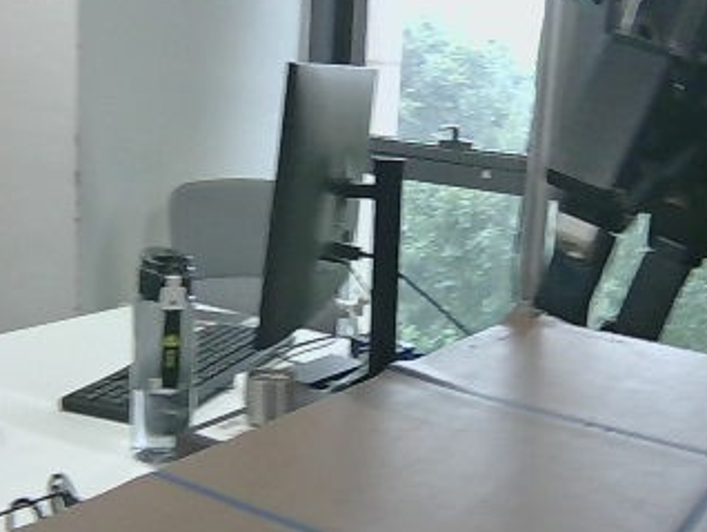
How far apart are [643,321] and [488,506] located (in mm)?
474

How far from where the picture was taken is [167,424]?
1122mm

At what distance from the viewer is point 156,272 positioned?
3.606 feet

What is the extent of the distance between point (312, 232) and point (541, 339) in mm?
389

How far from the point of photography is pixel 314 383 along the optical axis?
4.536 ft

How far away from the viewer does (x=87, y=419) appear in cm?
125.7

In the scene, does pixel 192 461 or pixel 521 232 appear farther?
pixel 521 232

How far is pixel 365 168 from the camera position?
1.462 metres

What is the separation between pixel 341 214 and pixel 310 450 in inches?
18.15

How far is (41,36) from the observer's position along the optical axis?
7.812ft

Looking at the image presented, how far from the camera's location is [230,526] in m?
0.789

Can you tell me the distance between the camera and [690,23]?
38.1 cm

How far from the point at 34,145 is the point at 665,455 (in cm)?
182.8

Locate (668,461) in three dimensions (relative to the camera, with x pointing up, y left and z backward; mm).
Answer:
(-190, -305, -993)

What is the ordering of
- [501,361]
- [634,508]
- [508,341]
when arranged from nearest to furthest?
[634,508], [501,361], [508,341]

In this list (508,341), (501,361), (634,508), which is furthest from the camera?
(508,341)

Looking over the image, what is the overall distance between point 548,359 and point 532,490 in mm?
437

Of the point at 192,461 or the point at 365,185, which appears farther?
the point at 365,185

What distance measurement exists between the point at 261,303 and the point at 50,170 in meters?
1.468

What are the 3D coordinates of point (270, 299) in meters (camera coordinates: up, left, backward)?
(-0.036, 0.089, -1.110)

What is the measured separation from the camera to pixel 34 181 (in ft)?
8.034

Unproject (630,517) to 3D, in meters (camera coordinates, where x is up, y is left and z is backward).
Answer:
(-0.212, -0.233, -0.863)
